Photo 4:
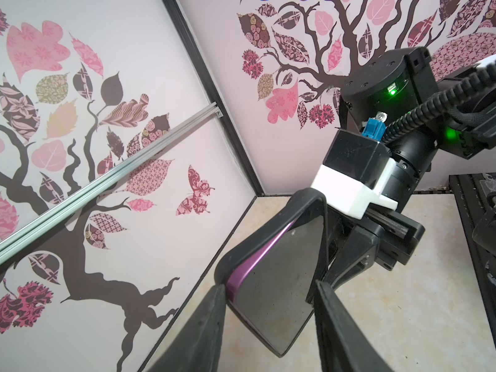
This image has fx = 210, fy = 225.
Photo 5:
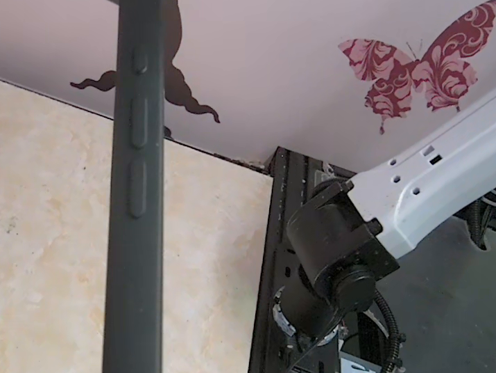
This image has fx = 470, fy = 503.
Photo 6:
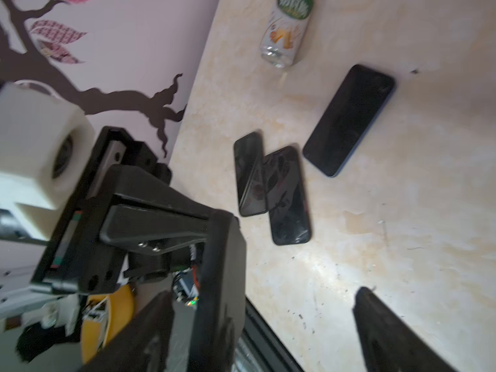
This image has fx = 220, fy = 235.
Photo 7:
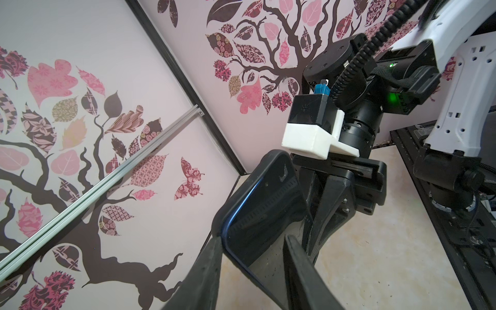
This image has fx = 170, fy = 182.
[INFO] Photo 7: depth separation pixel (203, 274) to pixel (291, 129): 8.2 cm
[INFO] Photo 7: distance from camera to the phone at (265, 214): 11.7 cm
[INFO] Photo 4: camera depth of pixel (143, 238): 66.2 cm
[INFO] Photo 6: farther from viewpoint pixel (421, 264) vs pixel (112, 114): pixel (112, 114)
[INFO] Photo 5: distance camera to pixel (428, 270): 68.0 cm
